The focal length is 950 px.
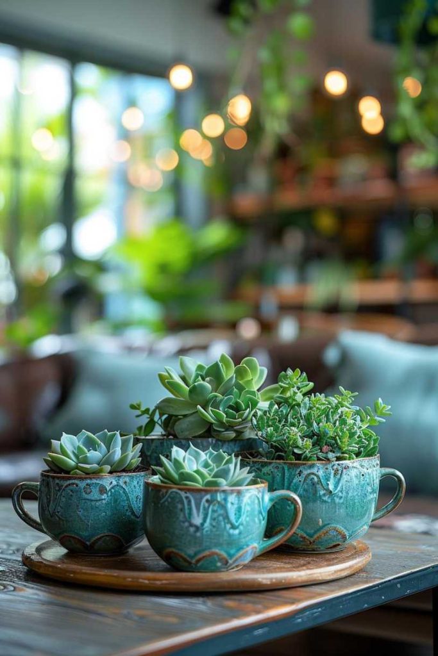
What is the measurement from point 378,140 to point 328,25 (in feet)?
2.93

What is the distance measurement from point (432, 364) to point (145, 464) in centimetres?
143

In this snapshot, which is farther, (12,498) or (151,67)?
(151,67)

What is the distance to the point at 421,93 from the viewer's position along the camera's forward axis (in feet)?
12.3

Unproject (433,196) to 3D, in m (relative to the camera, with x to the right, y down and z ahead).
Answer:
(1.30, -0.79, 5.78)

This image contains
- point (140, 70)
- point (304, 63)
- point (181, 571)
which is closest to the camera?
point (181, 571)

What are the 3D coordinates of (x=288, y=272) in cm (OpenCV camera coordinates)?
(47, -37, 635)

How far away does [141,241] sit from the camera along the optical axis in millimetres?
5984

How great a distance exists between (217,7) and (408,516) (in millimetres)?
5047

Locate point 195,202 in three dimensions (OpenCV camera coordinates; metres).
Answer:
(-0.16, -0.89, 6.76)

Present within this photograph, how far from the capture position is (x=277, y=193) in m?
6.46

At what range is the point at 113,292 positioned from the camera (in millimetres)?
5926

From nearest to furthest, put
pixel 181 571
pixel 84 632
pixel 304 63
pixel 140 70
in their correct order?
pixel 84 632 < pixel 181 571 < pixel 304 63 < pixel 140 70

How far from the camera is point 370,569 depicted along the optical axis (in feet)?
3.59

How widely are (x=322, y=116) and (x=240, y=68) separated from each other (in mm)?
725

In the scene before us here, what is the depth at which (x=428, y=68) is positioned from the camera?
12.0 ft

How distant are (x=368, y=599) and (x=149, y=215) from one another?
5.71 metres

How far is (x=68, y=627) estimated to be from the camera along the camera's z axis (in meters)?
0.87

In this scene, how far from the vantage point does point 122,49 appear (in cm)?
621

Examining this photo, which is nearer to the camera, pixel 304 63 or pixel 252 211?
pixel 304 63

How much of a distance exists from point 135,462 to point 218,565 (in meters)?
0.18

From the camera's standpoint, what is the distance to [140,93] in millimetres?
6469

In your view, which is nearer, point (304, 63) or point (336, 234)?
point (304, 63)
